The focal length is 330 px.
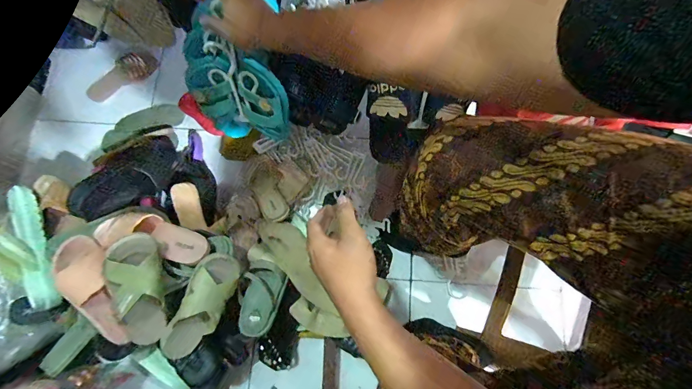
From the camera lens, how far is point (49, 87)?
1.012 metres

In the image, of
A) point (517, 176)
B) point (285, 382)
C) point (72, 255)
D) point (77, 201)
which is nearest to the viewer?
point (517, 176)

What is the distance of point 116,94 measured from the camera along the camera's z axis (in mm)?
1021

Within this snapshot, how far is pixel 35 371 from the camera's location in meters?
0.673

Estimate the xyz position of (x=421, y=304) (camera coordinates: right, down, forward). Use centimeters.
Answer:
(20.2, 29.4, 87.2)

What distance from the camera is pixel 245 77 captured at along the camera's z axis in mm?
558

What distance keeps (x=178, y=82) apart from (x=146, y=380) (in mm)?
815

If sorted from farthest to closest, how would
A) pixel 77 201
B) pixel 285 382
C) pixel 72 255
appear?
1. pixel 285 382
2. pixel 77 201
3. pixel 72 255

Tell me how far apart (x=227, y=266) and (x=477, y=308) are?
64.6cm

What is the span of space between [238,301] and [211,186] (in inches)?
11.98

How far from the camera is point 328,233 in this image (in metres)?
0.362

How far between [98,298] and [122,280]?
0.289ft

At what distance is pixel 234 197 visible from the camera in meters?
0.806

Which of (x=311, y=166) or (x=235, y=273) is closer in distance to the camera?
(x=235, y=273)

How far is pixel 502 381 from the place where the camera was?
1.264ft

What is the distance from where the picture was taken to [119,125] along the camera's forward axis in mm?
989

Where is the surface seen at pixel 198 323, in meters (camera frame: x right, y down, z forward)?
(-0.294, 0.257, 0.647)

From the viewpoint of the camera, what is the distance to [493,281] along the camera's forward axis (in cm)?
87.2

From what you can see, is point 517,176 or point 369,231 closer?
point 517,176

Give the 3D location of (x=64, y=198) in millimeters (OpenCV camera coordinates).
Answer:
(-569, 7, 657)

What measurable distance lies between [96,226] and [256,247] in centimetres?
31.7

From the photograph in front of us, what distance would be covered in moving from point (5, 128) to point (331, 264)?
3.767ft
